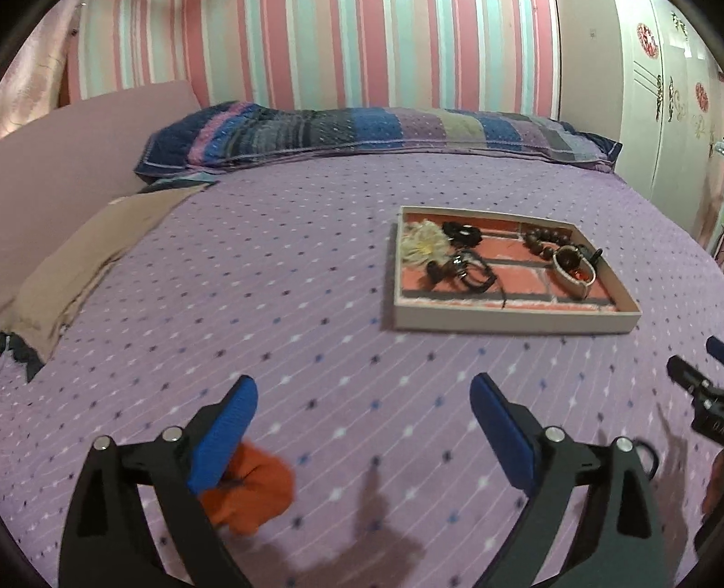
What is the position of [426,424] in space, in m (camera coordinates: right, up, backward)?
(0.051, -0.103, -0.204)

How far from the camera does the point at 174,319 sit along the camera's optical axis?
0.31 meters

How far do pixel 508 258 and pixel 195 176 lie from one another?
105.1 cm

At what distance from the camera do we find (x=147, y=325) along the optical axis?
304 mm

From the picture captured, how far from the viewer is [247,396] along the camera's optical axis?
0.10m

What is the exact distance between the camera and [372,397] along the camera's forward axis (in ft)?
0.74

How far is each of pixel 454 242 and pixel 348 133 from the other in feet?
2.33

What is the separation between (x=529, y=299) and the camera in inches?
12.06

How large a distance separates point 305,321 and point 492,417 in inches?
9.43

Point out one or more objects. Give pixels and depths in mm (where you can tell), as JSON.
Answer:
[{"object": "beige cloth", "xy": [91, 265]}, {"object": "bead bracelet", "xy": [543, 240]}, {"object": "shallow white tray", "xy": [513, 322], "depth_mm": 259}, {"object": "orange scrunchie", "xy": [260, 492], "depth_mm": 139}, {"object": "striped pillow", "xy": [362, 132], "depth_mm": 880}]

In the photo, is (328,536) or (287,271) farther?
(287,271)

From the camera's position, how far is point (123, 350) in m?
0.27

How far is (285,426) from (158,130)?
1.45 metres

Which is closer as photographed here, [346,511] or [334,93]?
[346,511]

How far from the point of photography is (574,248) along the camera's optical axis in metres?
0.32

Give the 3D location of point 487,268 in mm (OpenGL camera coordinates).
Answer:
(164, 33, -345)

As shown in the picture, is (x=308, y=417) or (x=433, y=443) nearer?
(x=433, y=443)

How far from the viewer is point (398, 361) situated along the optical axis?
257 millimetres
